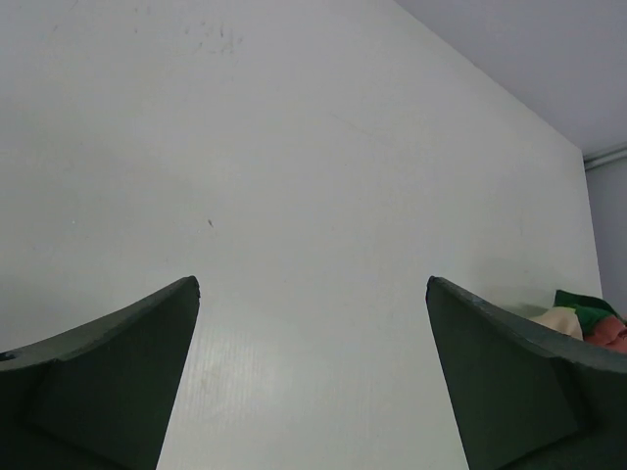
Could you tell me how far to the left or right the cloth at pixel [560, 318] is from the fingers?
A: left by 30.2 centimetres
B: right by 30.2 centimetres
B
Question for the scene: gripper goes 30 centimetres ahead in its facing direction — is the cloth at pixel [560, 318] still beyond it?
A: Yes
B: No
B
